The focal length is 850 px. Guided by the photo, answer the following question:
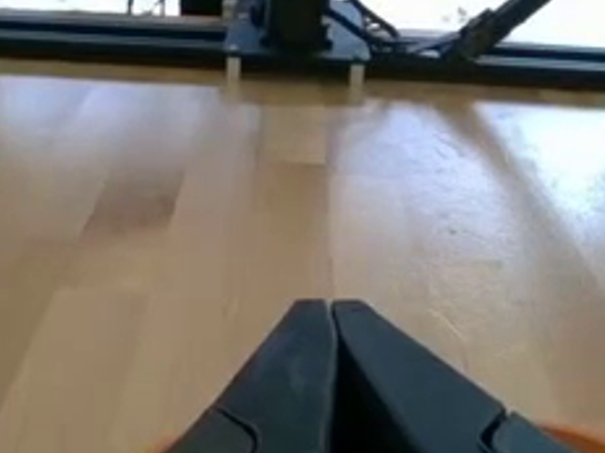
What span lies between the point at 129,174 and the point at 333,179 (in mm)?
134

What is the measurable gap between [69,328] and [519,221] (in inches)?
11.03

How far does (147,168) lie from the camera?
55.3 centimetres

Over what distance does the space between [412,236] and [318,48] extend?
28.7cm

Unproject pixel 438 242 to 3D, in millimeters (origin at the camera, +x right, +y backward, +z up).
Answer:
(77, -496, -9)

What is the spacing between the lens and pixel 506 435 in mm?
72

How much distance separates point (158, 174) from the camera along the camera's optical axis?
1.790 ft

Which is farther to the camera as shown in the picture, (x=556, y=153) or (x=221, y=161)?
(x=556, y=153)

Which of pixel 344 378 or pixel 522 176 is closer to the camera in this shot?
pixel 344 378

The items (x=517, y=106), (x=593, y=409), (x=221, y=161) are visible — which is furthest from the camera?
(x=517, y=106)

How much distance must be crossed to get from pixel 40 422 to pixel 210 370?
0.252ft

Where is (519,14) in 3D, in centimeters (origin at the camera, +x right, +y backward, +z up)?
(18.1, -72.3, 17.9)

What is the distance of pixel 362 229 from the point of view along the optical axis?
0.501 metres

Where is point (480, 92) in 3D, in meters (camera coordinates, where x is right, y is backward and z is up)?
(0.150, -0.736, 0.115)

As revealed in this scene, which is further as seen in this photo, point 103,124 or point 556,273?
point 103,124

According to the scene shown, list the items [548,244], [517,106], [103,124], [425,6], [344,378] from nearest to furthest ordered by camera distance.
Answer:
[344,378] → [548,244] → [103,124] → [517,106] → [425,6]

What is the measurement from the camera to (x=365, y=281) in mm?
451

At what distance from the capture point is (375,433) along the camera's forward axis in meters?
0.084

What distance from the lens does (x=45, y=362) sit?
36.7cm

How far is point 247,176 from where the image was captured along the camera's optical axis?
552 millimetres

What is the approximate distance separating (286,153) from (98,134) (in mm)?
136

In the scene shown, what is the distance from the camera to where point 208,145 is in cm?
59.6

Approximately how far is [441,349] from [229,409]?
0.339 metres
